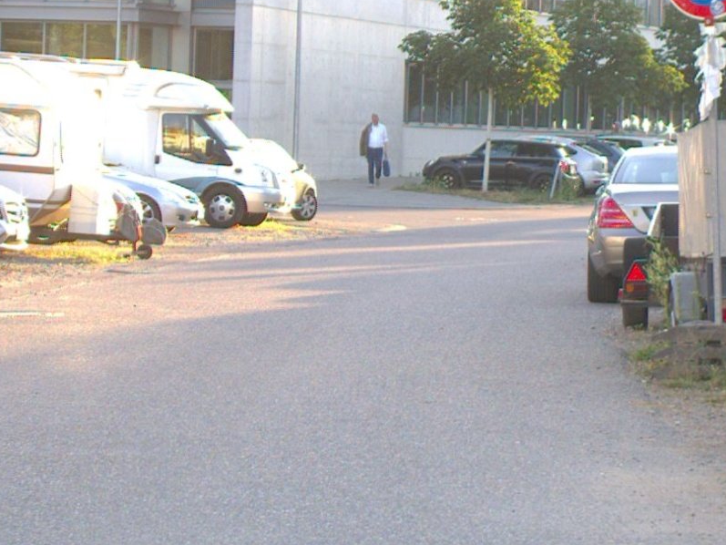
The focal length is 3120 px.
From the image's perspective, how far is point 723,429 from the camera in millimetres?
16516

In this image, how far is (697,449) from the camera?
15493 millimetres

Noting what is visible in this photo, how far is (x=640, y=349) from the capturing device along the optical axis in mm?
22740

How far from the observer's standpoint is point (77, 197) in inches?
1535
